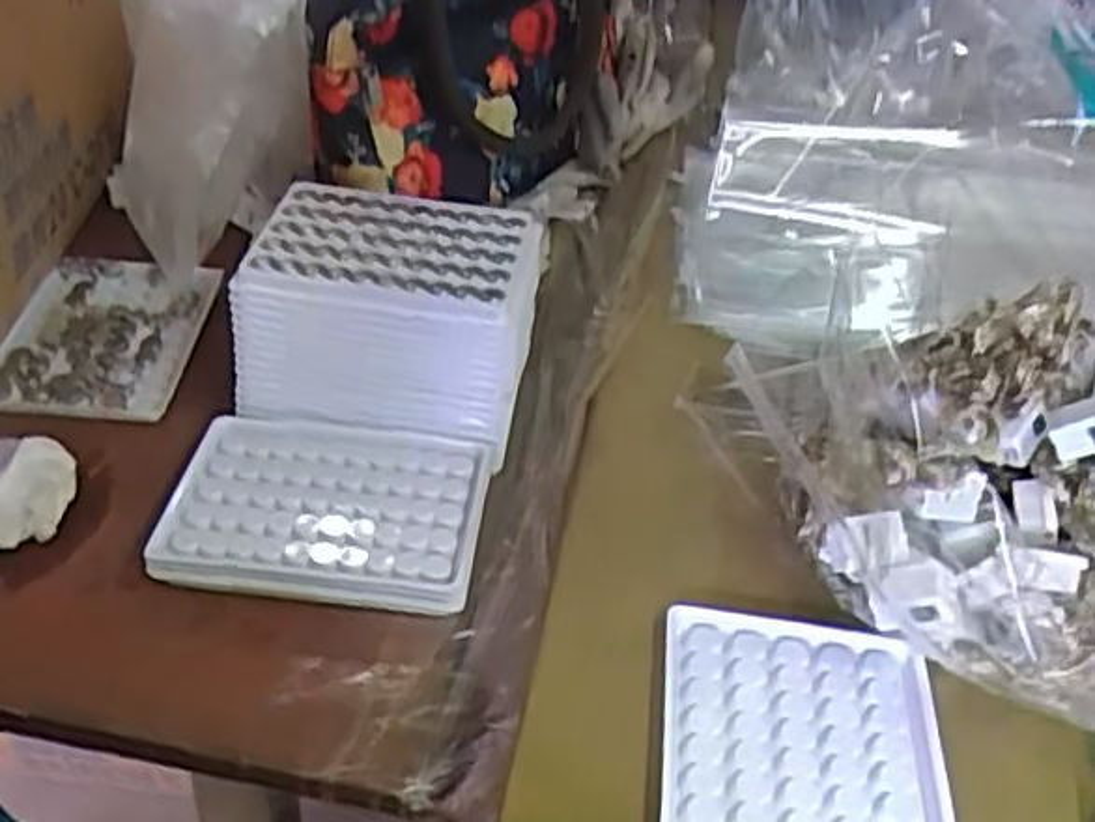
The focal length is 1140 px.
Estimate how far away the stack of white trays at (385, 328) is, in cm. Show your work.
Edge pixels: (229, 283), (529, 350)
True size ≈ 14.5 cm
Size in pixels = √((529 - 229)² + (350 - 283)²) = 307 px
Depth = focal length × true size / size in pixels = 1140 × 14.5 / 307 = 53.8 cm
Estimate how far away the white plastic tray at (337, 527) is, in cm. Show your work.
Edge pixels: (165, 508), (477, 543)
True size ≈ 13.7 cm
Size in pixels = √((477 - 165)² + (543 - 508)²) = 314 px
Depth = focal length × true size / size in pixels = 1140 × 13.7 / 314 = 49.7 cm
